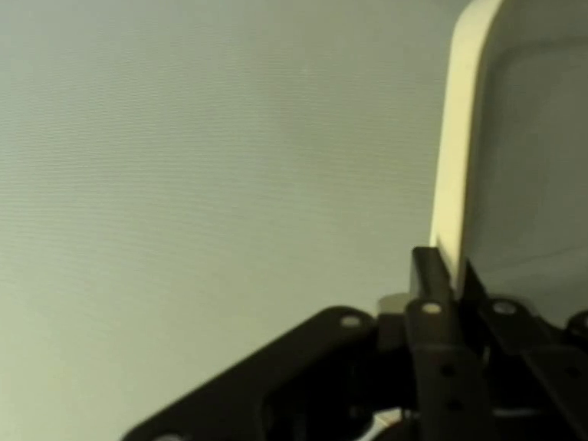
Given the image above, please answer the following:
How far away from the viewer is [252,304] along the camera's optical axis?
626 mm

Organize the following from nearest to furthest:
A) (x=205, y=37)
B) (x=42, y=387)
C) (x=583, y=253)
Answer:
1. (x=583, y=253)
2. (x=42, y=387)
3. (x=205, y=37)

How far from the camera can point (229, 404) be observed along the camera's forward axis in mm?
95

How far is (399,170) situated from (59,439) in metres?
0.464

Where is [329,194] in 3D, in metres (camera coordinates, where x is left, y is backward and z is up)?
(-0.041, -0.640, 0.030)

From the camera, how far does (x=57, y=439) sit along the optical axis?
603 mm

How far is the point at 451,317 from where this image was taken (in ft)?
0.401

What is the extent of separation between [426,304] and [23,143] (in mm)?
633

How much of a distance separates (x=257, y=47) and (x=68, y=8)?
0.750ft

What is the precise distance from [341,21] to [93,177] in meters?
0.342

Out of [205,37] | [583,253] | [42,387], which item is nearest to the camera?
[583,253]

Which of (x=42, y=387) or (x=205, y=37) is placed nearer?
(x=42, y=387)

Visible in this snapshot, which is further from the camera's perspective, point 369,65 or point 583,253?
point 369,65

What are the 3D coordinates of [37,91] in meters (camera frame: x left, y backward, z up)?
(0.292, -0.668, 0.147)

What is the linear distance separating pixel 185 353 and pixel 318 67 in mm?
360

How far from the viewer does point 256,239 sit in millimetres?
636

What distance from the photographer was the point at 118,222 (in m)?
0.640

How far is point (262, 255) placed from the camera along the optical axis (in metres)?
0.634

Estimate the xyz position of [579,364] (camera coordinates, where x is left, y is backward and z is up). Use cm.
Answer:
(-5.1, -9.6, -2.6)

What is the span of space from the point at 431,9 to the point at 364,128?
0.557 ft

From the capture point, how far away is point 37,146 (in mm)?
655

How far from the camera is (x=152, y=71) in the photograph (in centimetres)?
67.5

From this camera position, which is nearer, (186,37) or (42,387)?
(42,387)
